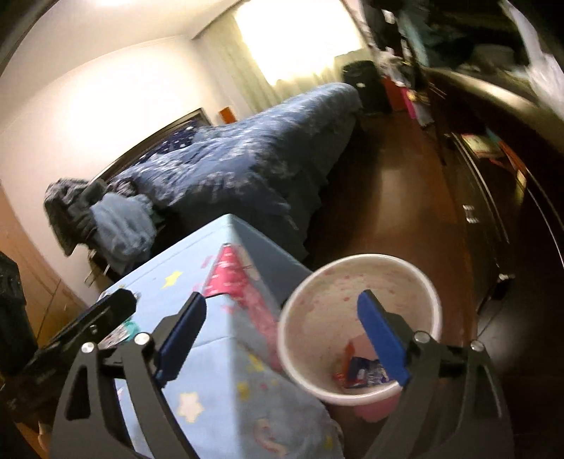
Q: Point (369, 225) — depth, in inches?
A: 38.3 in.
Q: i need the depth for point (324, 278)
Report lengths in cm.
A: 33.9 cm.
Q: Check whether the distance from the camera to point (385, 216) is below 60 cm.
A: No.
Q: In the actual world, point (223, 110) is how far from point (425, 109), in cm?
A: 274.0 cm.
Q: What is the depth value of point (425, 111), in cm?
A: 133.6 cm.
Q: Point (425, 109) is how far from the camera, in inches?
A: 52.2 in.
